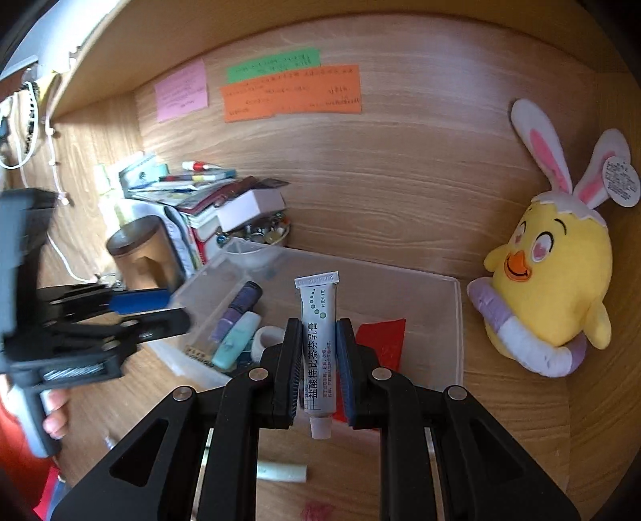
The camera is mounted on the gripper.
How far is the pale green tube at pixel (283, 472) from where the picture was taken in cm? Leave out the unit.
13.8
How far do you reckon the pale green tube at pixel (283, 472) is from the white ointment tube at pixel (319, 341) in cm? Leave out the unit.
12.8
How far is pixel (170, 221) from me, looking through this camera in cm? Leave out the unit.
29.0
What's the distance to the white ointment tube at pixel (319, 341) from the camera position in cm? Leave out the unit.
11.1
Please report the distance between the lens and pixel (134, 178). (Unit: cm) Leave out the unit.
35.1
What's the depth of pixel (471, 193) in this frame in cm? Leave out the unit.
25.1
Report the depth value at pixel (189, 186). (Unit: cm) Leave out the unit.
28.8
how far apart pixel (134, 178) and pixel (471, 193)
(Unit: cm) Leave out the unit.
54.4
